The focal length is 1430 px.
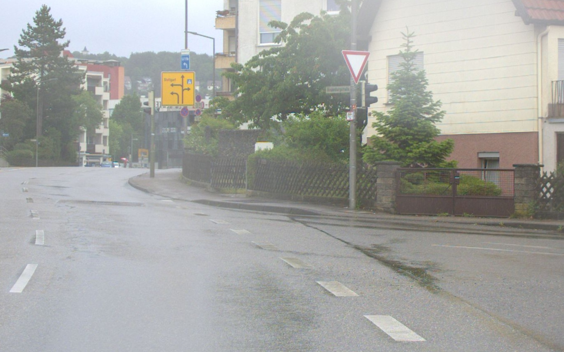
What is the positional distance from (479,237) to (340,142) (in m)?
13.2

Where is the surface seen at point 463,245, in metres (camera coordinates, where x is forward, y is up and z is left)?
(21.23, -1.02, -2.70)

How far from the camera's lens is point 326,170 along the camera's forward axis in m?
33.2

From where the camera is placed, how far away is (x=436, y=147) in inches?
1251

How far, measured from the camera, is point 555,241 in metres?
22.5

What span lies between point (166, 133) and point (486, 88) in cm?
1881

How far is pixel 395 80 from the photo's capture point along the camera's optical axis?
38317 mm

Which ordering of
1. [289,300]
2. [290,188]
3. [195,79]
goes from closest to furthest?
[289,300], [290,188], [195,79]

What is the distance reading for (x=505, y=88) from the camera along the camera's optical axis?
112ft

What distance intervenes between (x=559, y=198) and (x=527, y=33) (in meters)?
3.95

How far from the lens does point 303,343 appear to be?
11.0 m

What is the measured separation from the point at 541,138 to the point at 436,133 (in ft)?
8.54

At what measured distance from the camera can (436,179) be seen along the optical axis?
3185 centimetres

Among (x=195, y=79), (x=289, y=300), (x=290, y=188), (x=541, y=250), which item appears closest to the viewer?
(x=289, y=300)

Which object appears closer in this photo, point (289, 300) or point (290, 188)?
point (289, 300)

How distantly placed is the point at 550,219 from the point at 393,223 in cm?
334

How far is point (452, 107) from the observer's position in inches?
1417

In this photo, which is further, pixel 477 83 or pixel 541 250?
pixel 477 83

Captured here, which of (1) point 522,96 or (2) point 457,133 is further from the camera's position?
(2) point 457,133

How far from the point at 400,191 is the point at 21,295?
18433 millimetres

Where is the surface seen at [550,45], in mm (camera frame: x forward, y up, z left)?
(32724, 2958, -6159)

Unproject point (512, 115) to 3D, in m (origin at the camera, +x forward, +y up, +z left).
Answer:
(33.75, 1.42, -5.45)

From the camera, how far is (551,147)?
3267 cm
